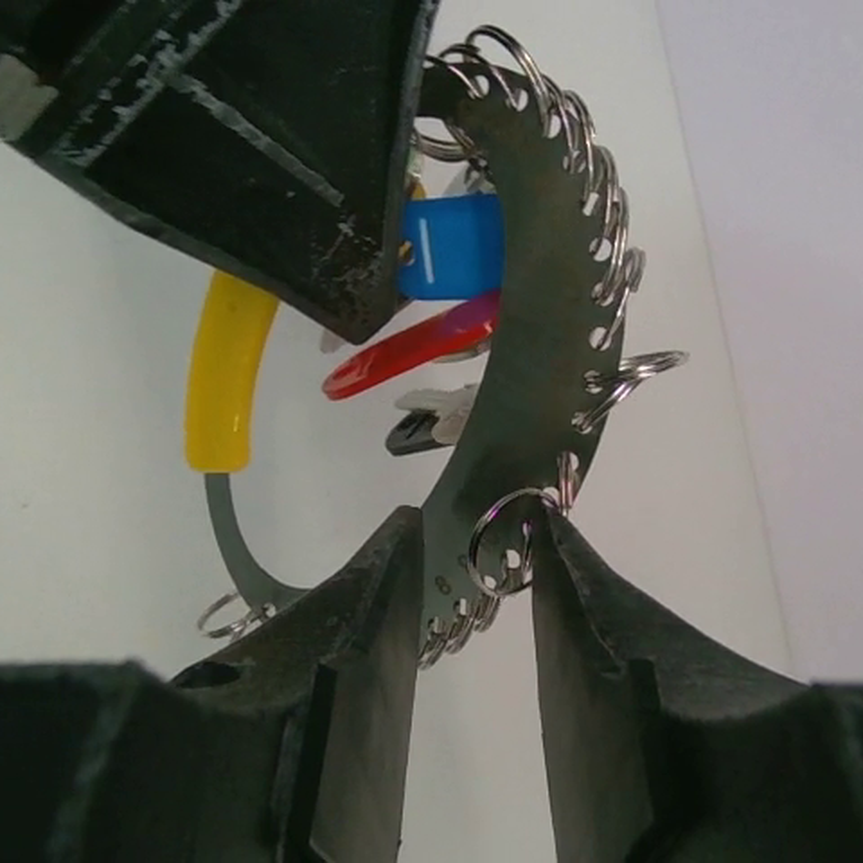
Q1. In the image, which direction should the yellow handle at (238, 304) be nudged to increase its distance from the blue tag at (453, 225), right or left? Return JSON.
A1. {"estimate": "left"}

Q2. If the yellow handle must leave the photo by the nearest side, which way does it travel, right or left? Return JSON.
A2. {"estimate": "left"}

